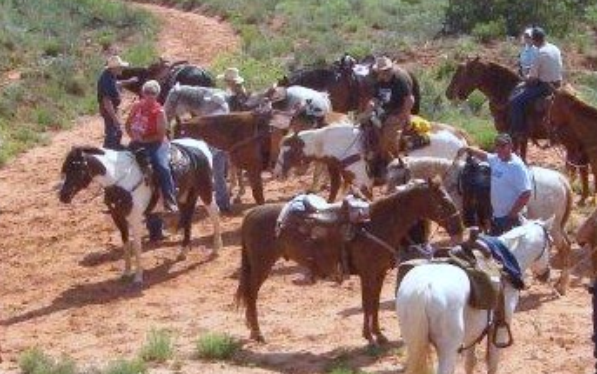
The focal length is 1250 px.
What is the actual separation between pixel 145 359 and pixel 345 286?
10.6ft

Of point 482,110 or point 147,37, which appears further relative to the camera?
point 147,37

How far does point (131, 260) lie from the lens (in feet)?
50.8

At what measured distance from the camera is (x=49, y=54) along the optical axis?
27.9 meters

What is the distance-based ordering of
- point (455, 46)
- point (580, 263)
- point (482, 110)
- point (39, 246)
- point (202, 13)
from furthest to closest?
point (202, 13), point (455, 46), point (482, 110), point (39, 246), point (580, 263)

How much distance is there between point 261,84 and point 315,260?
12.4m

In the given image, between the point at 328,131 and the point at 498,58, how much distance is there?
12.1 m

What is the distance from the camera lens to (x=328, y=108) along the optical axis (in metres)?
17.4

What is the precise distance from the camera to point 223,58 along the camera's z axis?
90.0ft

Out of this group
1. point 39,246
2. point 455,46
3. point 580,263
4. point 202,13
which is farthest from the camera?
point 202,13

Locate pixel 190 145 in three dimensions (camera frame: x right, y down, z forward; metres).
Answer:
(-1.34, -0.52, 15.53)

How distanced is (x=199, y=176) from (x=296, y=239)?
3.49 metres

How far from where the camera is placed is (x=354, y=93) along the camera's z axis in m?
19.1

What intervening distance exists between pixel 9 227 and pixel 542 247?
28.5ft

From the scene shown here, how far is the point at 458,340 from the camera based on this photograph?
9711 mm

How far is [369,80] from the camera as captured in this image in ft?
61.5

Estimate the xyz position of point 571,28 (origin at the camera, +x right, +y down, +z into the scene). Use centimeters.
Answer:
(659, -384, 3104)

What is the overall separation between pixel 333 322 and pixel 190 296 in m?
1.92

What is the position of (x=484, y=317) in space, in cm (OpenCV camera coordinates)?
(148, 104, 1023)

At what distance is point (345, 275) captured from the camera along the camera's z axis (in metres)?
12.3

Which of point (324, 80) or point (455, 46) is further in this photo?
point (455, 46)

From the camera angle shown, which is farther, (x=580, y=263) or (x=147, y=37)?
(x=147, y=37)

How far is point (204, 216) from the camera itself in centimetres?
1771
